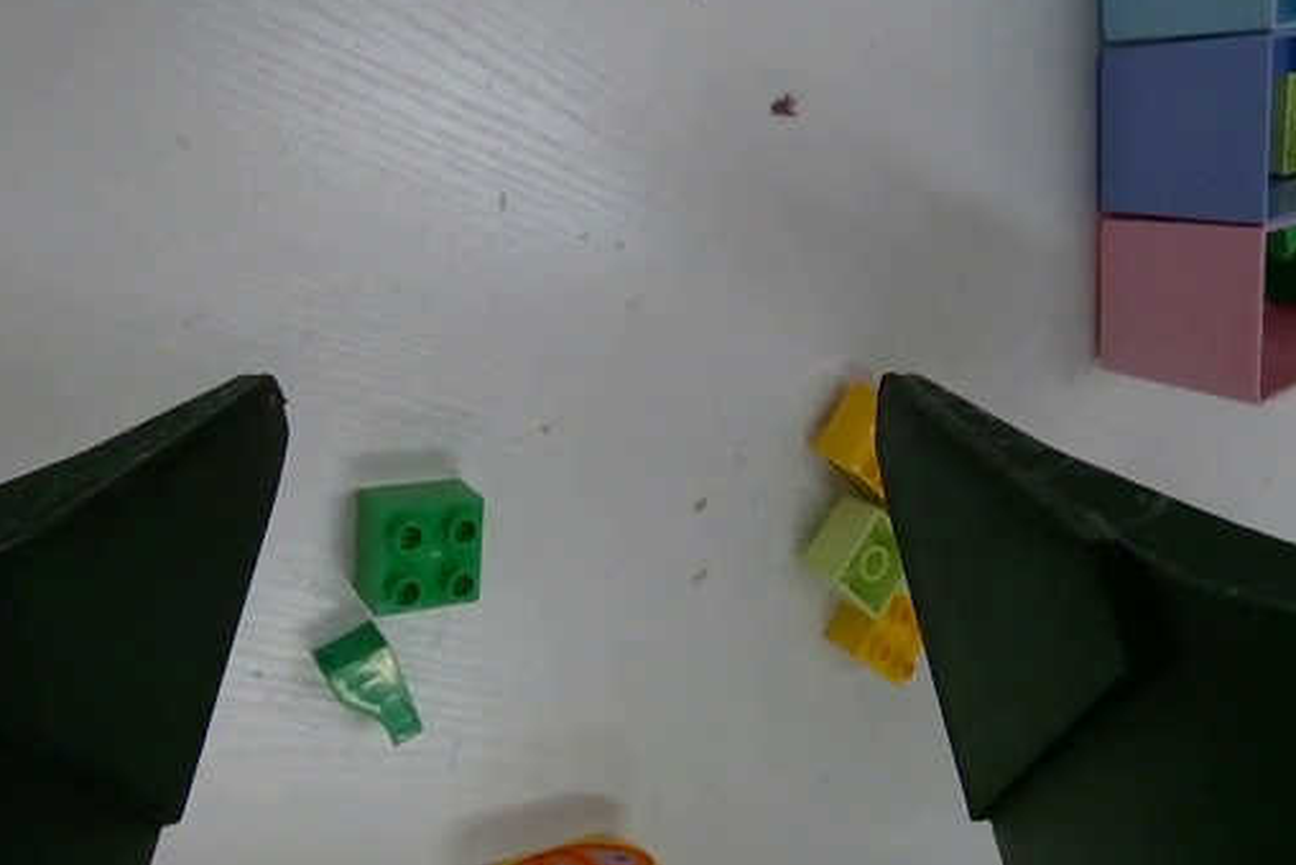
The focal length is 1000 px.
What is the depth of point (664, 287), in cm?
33.2
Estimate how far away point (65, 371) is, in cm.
24.5
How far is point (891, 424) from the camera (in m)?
0.143
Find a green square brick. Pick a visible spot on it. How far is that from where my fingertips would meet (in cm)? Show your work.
Where the fingertips would meet: pixel (572, 396), depth ≈ 14.9 cm
Green square brick: pixel (419, 529), depth ≈ 27.3 cm
Forward = object depth − fingertip depth = 27.3 − 14.9 = 12.4 cm
Right of the fingertips ≈ -4.7 cm
Down from the fingertips ≈ 5.0 cm
Straight-line distance = √(forward² + right² + down²) = √(12.4² + (-4.7)² + 5.0²) = 14.2 cm
